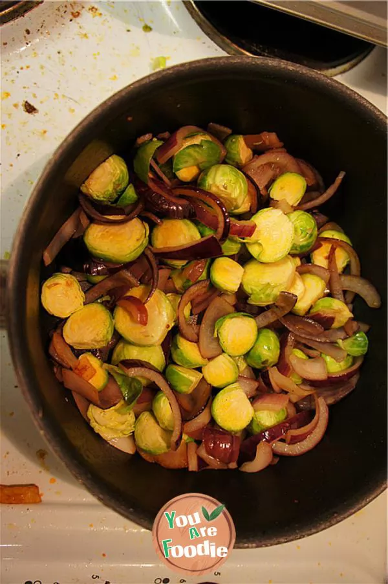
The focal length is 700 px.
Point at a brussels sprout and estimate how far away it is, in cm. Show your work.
Location: (117, 240)
Endpoints: (85, 242), (147, 238)
Span in the image = sqrt((147 - 85)**2 + (242 - 238)**2) = 62 px
Physical span ~ 3.7 cm
Distance = focal length * physical span / span in the image = 700 * 3.7 / 62 = 41.8 cm
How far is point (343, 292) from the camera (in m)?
0.459
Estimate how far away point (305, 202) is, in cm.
45.3
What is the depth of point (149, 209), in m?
0.424
